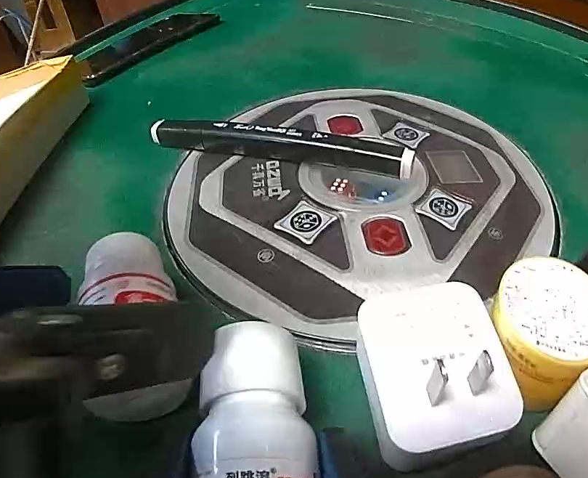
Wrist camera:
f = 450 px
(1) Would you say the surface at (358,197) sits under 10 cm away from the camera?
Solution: No.
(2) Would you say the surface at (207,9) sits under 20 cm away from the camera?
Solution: No.
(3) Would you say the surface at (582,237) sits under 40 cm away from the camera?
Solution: Yes.
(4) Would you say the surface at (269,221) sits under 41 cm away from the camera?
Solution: Yes.
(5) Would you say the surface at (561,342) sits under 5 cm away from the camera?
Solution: No.
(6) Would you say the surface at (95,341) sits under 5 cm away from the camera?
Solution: No.
